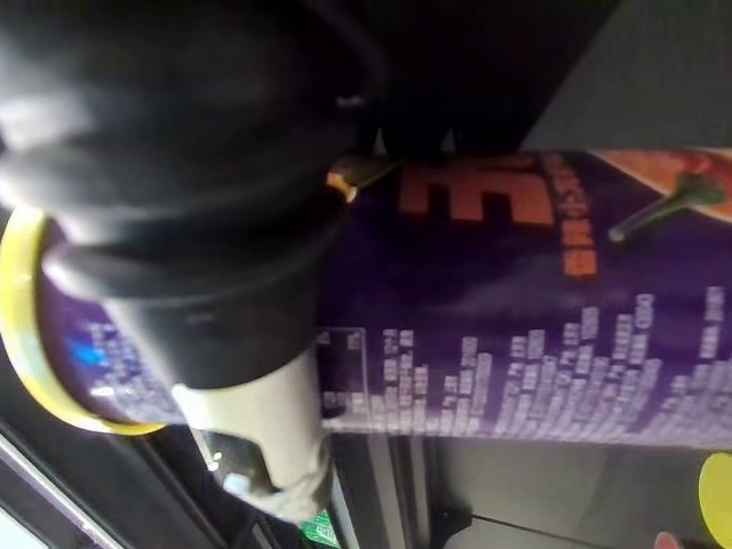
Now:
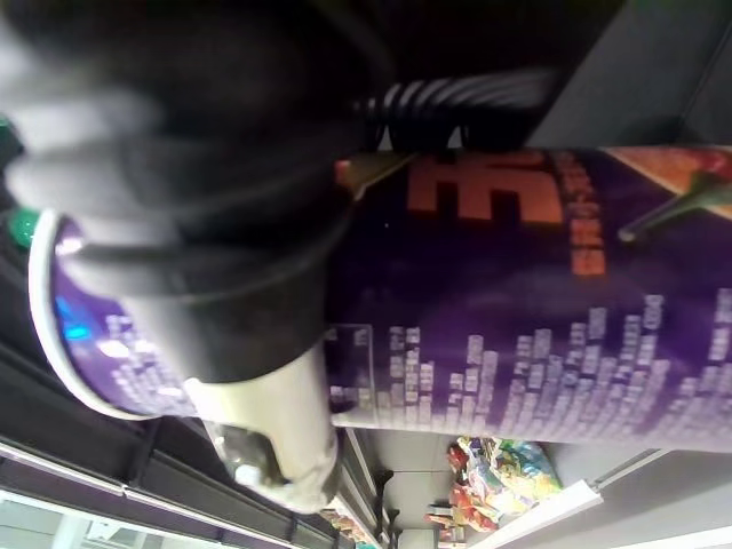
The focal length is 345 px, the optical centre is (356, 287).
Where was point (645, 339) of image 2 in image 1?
moved
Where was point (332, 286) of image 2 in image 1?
moved
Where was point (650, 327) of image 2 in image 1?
moved
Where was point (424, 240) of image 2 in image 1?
moved
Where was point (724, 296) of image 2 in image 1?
moved
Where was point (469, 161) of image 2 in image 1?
on the gripper
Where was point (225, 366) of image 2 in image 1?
on the gripper
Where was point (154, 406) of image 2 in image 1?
moved
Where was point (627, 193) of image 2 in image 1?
on the gripper
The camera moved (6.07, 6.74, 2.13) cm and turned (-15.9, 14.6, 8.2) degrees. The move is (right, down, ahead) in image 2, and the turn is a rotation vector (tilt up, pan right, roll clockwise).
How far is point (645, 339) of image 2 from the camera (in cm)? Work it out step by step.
In image 1: it moved, so can't triangulate
Depth by eye ≈ 6.7 cm
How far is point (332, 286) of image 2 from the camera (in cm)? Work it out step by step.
In image 1: it moved, so can't triangulate
Depth by eye ≈ 7.2 cm
